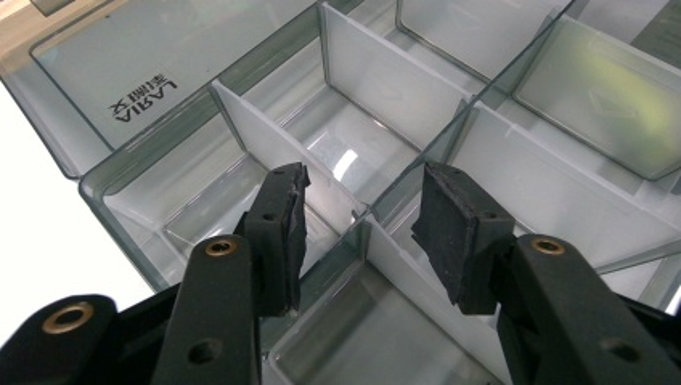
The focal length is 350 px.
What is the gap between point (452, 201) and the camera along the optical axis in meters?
0.071

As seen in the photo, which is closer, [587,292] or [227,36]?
[587,292]

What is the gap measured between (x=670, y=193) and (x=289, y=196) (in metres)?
0.151

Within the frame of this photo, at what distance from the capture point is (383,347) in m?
0.116

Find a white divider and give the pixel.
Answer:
(402, 278)

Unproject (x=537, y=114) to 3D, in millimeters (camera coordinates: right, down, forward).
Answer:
(85, -34, 149)

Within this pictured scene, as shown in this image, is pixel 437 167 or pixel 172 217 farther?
pixel 172 217

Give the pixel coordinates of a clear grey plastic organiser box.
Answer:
(137, 206)

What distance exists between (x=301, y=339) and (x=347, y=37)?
107 millimetres

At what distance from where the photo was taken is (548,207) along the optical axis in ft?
0.376

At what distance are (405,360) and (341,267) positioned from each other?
0.129ft

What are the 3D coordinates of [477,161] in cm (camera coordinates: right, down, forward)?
(4.8, -1.1, 12.3)

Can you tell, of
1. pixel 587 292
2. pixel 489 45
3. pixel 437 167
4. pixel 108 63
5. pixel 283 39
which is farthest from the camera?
pixel 108 63

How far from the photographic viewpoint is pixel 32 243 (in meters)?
0.137

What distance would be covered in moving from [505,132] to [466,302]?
0.193ft

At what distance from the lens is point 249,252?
0.060m

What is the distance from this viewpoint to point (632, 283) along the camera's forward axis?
12.2cm

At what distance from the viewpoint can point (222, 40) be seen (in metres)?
0.176

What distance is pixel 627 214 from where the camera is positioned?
0.306ft
